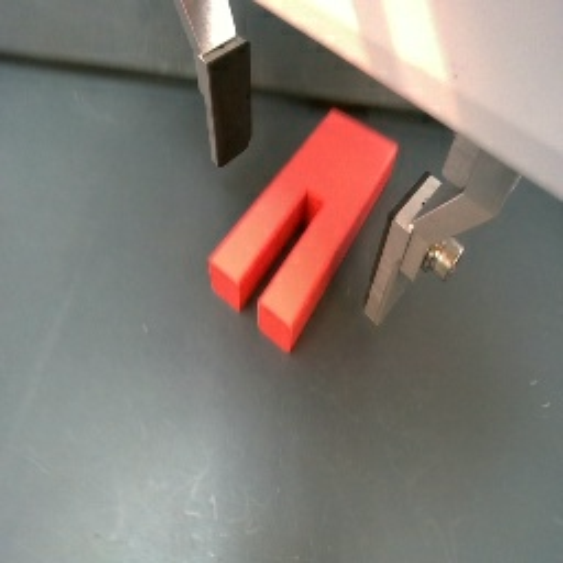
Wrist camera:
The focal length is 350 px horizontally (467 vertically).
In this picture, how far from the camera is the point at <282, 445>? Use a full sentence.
From the lens, the point at <282, 445> is about 12.1 cm away.
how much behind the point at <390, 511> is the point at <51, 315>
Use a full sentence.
From the viewpoint, the point at <51, 315> is farther than the point at <390, 511> by approximately 2.7 cm.
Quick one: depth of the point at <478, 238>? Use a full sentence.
The distance from the camera to the point at <478, 238> is 17.0 cm.
